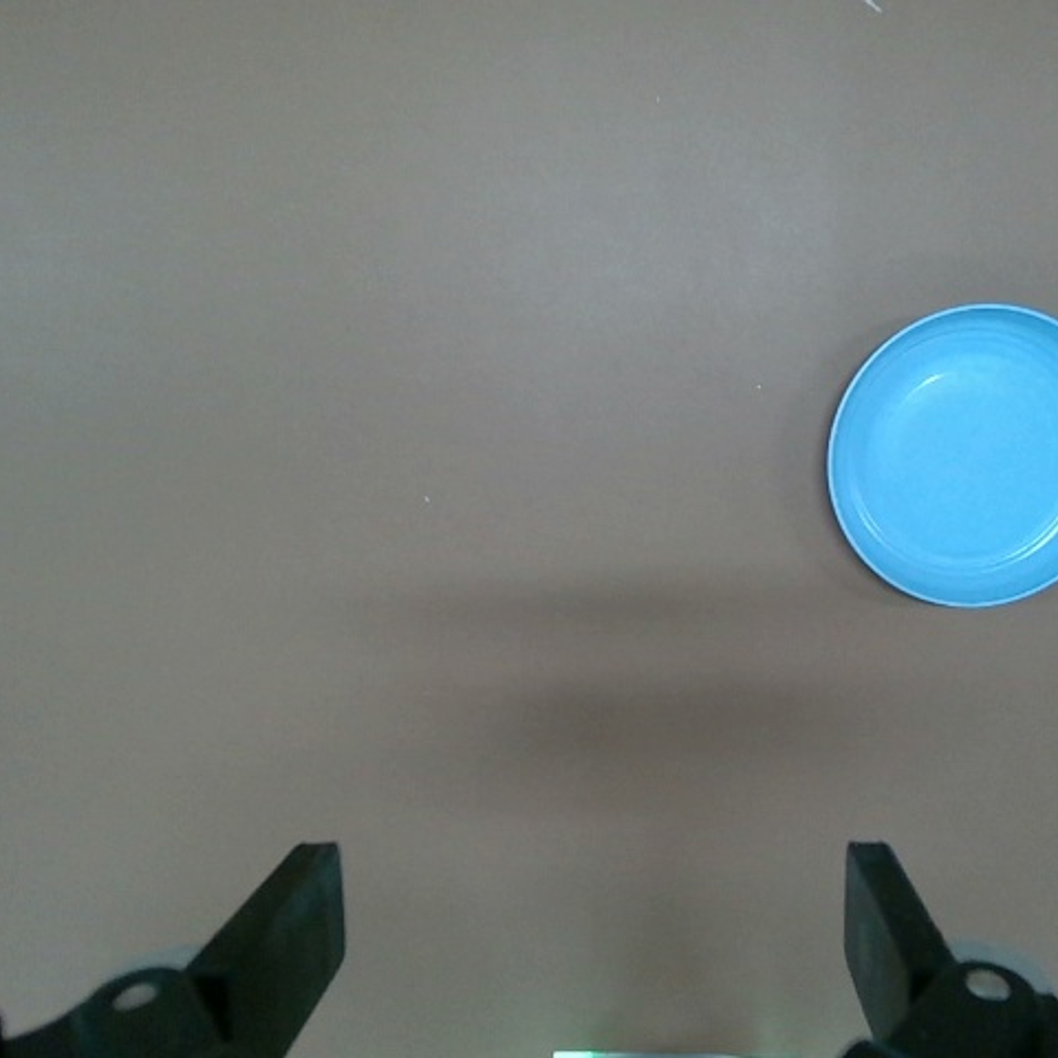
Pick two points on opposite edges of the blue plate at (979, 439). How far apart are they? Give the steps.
Physical span ~ 19.6 cm
Edge pixels: (979, 305), (979, 605)
Apparent span = 605 - 305 = 300 px
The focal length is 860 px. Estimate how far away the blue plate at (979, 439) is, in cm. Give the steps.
Distance = focal length * physical span / apparent span = 860 * 19.6 / 300 = 56.2 cm
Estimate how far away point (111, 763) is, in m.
0.622
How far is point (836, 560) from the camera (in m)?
0.589
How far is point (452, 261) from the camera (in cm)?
55.8
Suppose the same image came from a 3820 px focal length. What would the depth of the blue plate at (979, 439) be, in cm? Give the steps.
Distance = focal length * physical span / apparent span = 3820 * 19.6 / 300 = 249.6 cm
